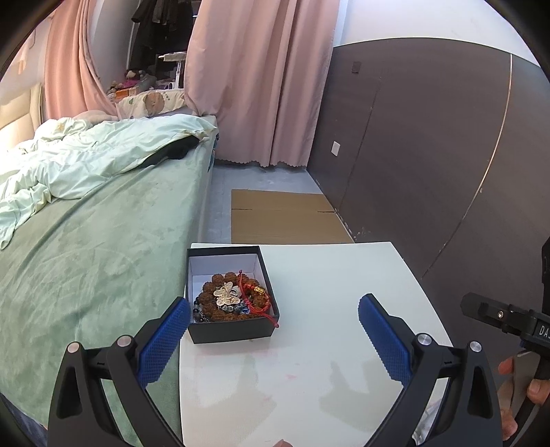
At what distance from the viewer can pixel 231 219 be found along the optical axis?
1.190 m

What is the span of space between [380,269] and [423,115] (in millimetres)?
742

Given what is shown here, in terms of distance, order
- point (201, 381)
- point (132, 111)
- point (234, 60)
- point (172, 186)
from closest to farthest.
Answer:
point (201, 381) → point (172, 186) → point (234, 60) → point (132, 111)

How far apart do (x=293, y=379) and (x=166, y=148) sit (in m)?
0.747

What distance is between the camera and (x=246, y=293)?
27.8cm

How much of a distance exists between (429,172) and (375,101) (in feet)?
1.812

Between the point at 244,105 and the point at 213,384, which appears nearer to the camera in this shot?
the point at 213,384

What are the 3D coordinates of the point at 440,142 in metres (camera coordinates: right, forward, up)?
(0.637, 0.567, 0.358)

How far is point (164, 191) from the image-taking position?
1.636 feet

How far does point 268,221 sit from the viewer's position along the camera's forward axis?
4.019 feet

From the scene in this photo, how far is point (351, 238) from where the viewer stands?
1.218 metres

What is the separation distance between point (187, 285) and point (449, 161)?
34.42 inches

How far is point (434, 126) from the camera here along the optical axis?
22.64 inches

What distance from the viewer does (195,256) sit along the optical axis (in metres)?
0.290

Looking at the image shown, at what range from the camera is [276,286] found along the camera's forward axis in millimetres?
333

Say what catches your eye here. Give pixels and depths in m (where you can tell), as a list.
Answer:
- open black box (230, 330): 0.225 m
- dark panelled wall (429, 154): 0.634 m
- rumpled duvet (89, 165)
- jewelry (233, 297): 0.266 m
- green bed (86, 268)
- white table (309, 360): 0.243 m

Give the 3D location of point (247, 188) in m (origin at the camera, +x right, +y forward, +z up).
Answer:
(-0.197, 1.484, 0.339)

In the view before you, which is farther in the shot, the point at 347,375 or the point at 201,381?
the point at 347,375
